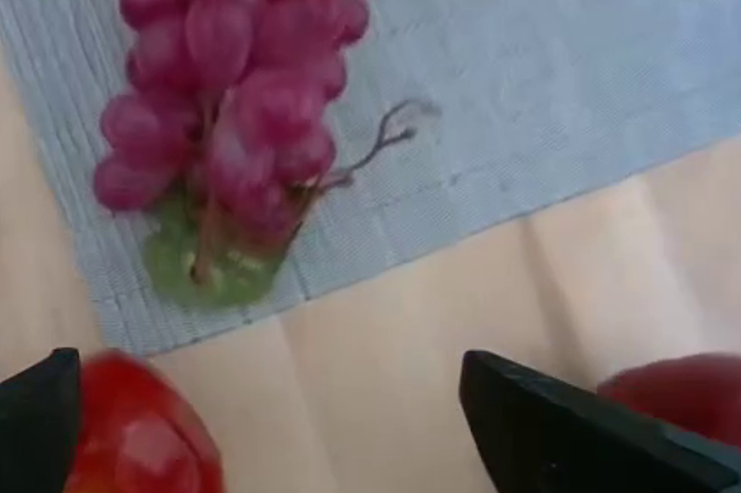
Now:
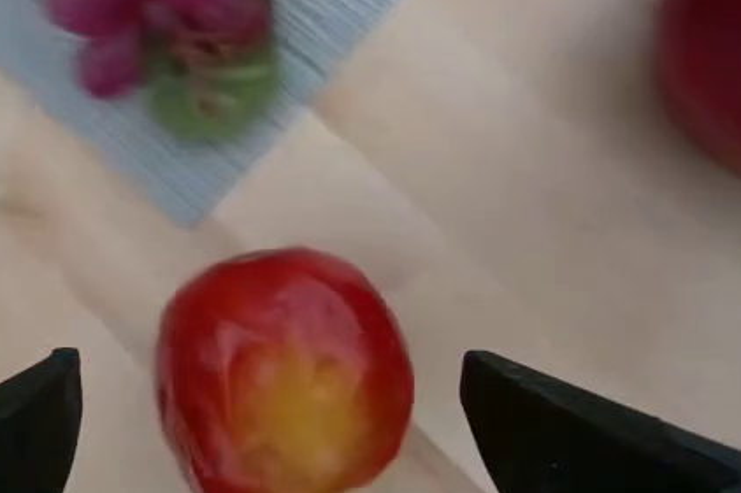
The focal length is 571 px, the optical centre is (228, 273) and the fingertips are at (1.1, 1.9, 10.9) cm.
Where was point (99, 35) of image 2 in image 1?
[137, 162]
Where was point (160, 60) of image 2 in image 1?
[179, 209]
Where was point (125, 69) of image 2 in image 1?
[142, 196]
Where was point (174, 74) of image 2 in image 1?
[184, 228]
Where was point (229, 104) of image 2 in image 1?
[217, 281]
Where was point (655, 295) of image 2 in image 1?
out of view
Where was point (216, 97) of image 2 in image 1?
[210, 269]
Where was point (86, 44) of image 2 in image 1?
[119, 158]
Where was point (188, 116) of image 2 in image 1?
[175, 271]
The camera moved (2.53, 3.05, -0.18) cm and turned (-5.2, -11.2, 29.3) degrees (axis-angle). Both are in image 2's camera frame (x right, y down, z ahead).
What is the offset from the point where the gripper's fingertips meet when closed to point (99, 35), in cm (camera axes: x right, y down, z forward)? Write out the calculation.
Match in image 1: (137, 162)
Lens distortion: small
Corrected for the turn = (137, 162) rotated by (5.2, 11.2, -29.3) degrees = (189, 143)
Shift in y = 143 - 35 = 108 px
Pixels from centre = 143 - 273 = -130 px
Depth = (focal length * move down - pixels from centre * move ahead) / shift = (571 * 3.05 - (-130) * (-0.18)) / 108 = (1741.55 - 23.4) / 108 = 1718.15 / 108 = 15.9 cm
Right of the camera = (x - centre x) * depth / focal length = (99 - 228) * 15.9 / 571 = -3.6 cm
Down from the camera = (y - centre y) * depth / focal length = (35 - 273) * 15.9 / 571 = -6.6 cm
Offset = (right, down, depth) - fingertips = (-3.6, -6.6, 15.9) - (1.1, 1.9, 10.9) = (-4.7, -8.5, 5.0) cm
If I closed now, would that point be between the fingertips? no
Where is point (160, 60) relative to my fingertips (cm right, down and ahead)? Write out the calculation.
Match in image 1: (179, 209)
Lens distortion: small
Corrected for the turn = (179, 209) rotated by (5.2, 11.2, -29.3) degrees = (248, 163)
Shift in y = 163 - 60 = 103 px
Pixels from centre = 163 - 273 = -110 px
Depth = (focal length * move down - pixels from centre * move ahead) / shift = (571 * 3.05 - (-110) * (-0.18)) / 103 = (1741.55 - 19.8) / 103 = 1721.75 / 103 = 16.7 cm
Right of the camera = (x - centre x) * depth / focal length = (160 - 228) * 16.7 / 571 = -2.0 cm
Down from the camera = (y - centre y) * depth / focal length = (60 - 273) * 16.7 / 571 = -6.2 cm
Offset = (right, down, depth) - fingertips = (-2.0, -6.2, 16.7) - (1.1, 1.9, 10.9) = (-3.1, -8.1, 5.8) cm
If I closed now, would that point be between the fingertips? no
